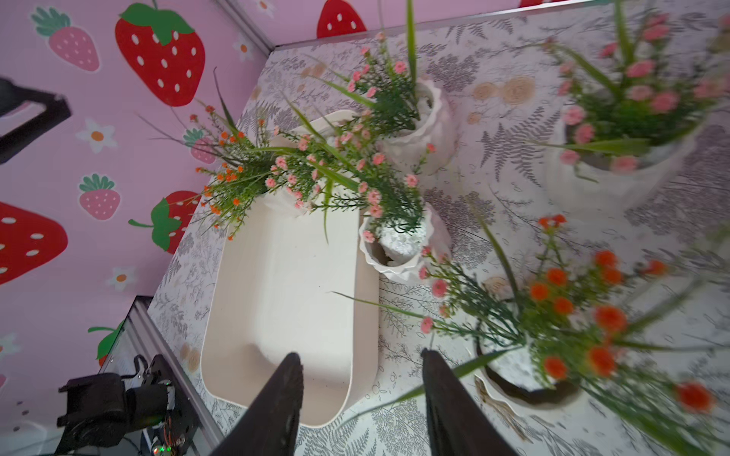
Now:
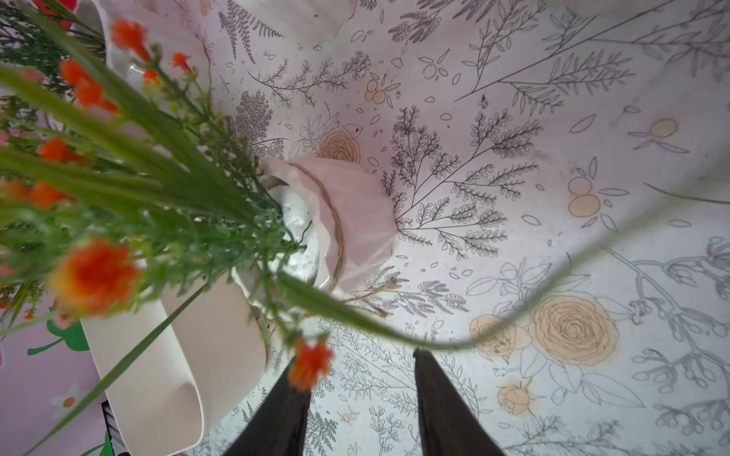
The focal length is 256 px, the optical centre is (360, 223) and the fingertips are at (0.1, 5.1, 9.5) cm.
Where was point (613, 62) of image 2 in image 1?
out of view
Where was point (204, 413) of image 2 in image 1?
[347, 403]
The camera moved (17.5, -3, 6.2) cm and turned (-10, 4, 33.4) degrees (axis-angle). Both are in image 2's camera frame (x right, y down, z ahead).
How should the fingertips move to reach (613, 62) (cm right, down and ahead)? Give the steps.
In image 1: out of view, so can't triangulate
Estimated depth ~ 12.3 cm
Right of the camera ~ 12.2 cm
Down from the camera ~ -7.3 cm
Offset = (right, down, depth) - fingertips = (12.2, -7.3, 12.3) - (0.1, 5.1, 9.5) = (12.1, -12.4, 2.8) cm
Between the fingers? no
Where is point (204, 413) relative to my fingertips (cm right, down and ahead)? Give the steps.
In image 1: (347, 403)
Lens distortion: small
Corrected for the turn = (347, 403) rotated by (10, -4, -33.4) degrees = (411, 329)
Parallax in x = 411 - 204 = 207 px
Pixels from centre = 411 - 360 = 51 px
Depth = (focal length * move right - pixels from centre * move ahead) / parallax = (256 * 17.5 - 51 * 6.2) / 207 = (4480 - 316.2) / 207 = 4163.8 / 207 = 20.1 cm
Right of the camera ~ -12.2 cm
Down from the camera ~ 13.9 cm
Offset = (right, down, depth) - fingertips = (-12.2, 13.9, 20.1) - (0.1, 5.1, 9.5) = (-12.3, 8.8, 10.6) cm
Between the fingers? no
